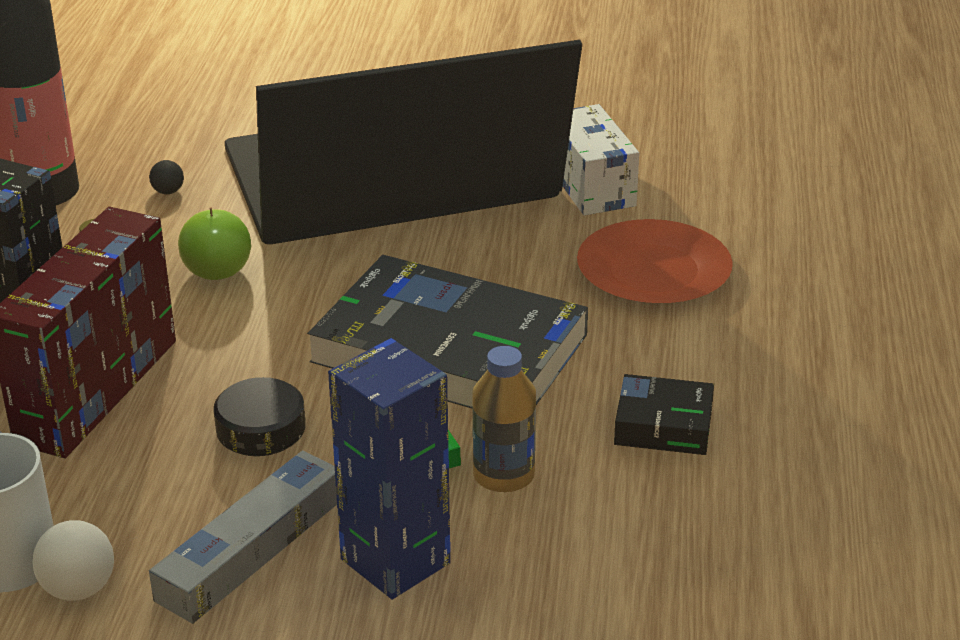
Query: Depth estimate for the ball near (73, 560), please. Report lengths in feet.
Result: About 5 ft
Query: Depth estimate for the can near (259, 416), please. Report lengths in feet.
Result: About 5 ft
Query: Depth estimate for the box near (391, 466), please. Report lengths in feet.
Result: About 5 ft
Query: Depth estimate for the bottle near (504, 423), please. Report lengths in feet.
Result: About 5 ft
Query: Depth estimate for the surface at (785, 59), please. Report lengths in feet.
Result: About 8 ft
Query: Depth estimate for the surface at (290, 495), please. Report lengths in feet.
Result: About 5 ft
